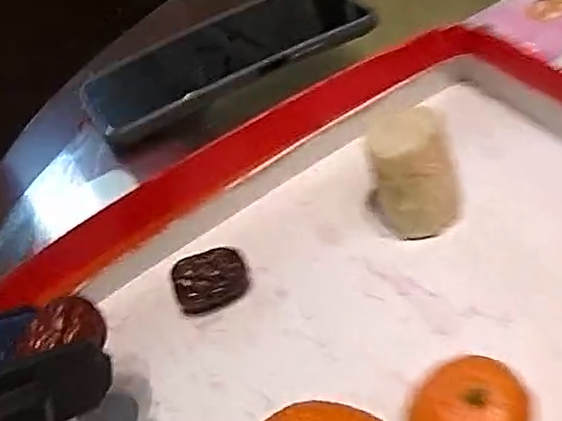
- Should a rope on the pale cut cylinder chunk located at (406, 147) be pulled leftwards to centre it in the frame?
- Yes.
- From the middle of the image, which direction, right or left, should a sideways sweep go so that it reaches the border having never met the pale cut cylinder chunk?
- Left.
